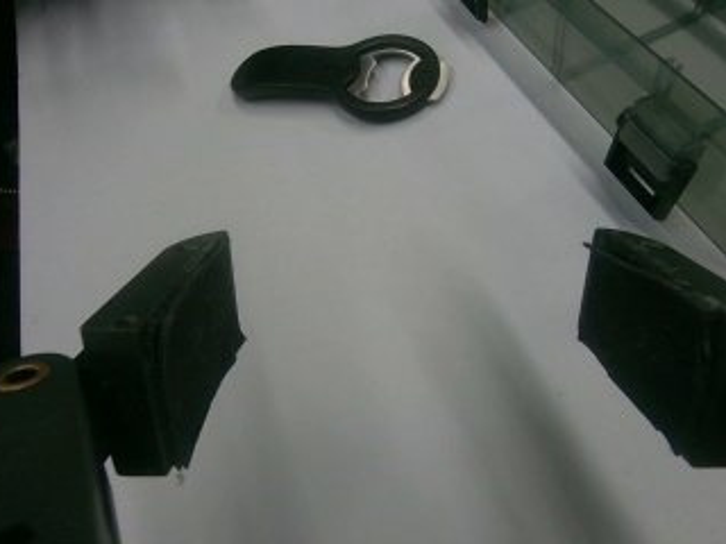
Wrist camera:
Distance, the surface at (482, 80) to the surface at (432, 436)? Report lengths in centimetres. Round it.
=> 14 centimetres
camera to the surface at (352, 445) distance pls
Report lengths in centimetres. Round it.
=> 14 centimetres
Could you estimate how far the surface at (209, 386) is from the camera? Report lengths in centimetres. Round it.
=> 9 centimetres
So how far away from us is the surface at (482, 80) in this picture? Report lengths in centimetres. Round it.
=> 20 centimetres
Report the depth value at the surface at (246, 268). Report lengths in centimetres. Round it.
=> 18 centimetres
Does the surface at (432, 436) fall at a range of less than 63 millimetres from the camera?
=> nope
